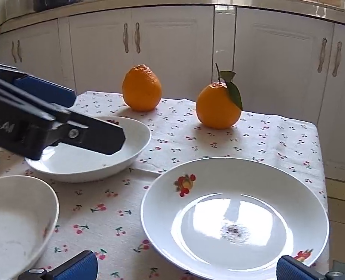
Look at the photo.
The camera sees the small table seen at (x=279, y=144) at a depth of 43.9 centimeters.
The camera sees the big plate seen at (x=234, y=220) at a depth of 27.4 centimeters.
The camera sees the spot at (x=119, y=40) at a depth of 124.6 centimeters.
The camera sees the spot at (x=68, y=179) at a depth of 31.4 centimeters.
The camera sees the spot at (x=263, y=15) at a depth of 96.5 centimeters.
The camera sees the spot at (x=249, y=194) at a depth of 31.0 centimeters.
